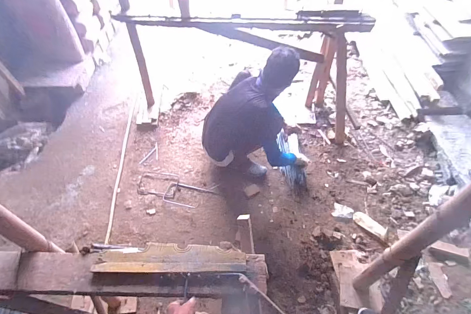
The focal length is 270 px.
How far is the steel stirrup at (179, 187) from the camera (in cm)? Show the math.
Endpoints: (167, 187), (217, 195)
Real size ~ 34.2 cm
Size in the image = sqrt((217 - 167)**2 + (195 - 187)**2) = 51 px
Depth = focal length * real size / size in the image = 270 * 34.2 / 51 = 181.1 cm
